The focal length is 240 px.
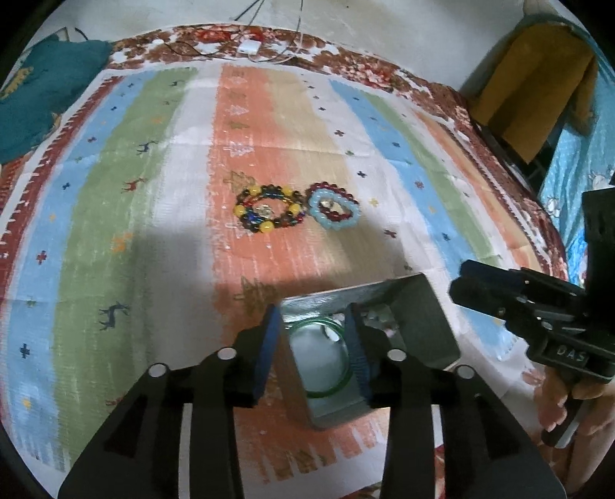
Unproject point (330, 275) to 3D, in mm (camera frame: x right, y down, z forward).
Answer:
(20, 23, 251)

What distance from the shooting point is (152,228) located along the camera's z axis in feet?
0.679

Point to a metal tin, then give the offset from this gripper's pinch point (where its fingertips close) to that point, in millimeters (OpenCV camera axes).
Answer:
(431,308), offset (110, 15, 63)

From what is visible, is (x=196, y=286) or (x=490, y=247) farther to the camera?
(x=490, y=247)

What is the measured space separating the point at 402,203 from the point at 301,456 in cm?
36.6

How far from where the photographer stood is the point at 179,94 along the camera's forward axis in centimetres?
34.4

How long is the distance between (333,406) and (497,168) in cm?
114.1

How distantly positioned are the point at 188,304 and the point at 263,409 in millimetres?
111

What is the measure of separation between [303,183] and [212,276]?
177 mm

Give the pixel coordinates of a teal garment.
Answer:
[34, 99]

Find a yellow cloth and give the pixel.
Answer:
[535, 95]

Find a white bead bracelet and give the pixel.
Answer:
(332, 331)

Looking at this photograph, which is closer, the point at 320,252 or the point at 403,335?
the point at 403,335

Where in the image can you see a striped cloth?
(115, 231)

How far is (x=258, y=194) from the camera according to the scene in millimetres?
277

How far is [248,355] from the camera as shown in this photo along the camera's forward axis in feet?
0.245

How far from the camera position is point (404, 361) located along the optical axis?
2.80 inches

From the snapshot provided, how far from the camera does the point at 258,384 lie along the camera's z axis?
66 millimetres

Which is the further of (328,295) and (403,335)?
(403,335)

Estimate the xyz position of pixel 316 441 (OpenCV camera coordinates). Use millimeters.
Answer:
(4, 158, 152)

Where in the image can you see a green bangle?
[326,393]

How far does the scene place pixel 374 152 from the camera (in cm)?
41.4

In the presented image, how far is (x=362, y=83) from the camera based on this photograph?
666 mm
